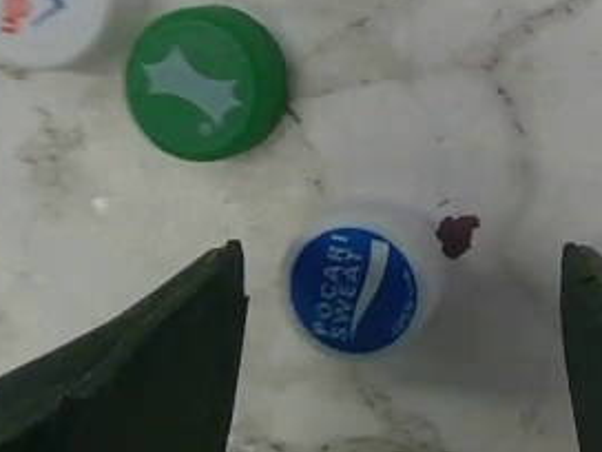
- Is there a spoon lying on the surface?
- No, there is no spoon in view.
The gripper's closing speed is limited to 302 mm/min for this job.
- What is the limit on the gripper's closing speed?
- The closing speed is limited to 302 mm/min.
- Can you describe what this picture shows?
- A gripper's two dark fingers are open over a pale, marble-like surface with a few plastic bottle caps on it.
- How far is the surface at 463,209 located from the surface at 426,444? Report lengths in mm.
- 51 millimetres
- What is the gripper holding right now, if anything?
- Nothing
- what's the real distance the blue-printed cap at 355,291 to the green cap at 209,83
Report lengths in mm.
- 47 millimetres
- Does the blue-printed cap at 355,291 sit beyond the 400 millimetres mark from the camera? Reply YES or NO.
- NO
